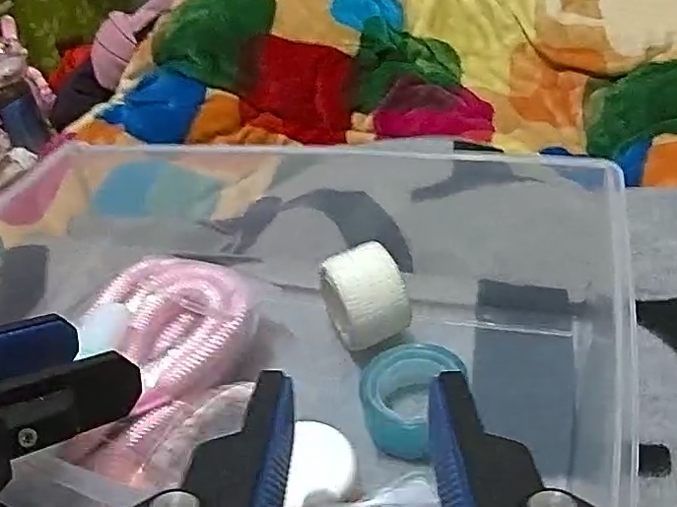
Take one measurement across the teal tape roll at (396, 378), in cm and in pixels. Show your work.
Actual size ≈ 4.1 cm
Edges: (378, 448), (429, 343)
Size in the image = √((429 - 378)² + (448 - 343)²) = 117 px
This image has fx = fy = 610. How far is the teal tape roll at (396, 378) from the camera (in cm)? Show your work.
Distance from the camera = focal length · actual size / size in the image = 610 · 4.1 / 117 = 21.4 cm
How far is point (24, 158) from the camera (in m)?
0.976
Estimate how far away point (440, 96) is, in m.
0.682
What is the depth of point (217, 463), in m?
0.092
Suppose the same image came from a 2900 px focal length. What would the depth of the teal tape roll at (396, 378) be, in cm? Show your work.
Distance from the camera = focal length · actual size / size in the image = 2900 · 4.1 / 117 = 101.6 cm
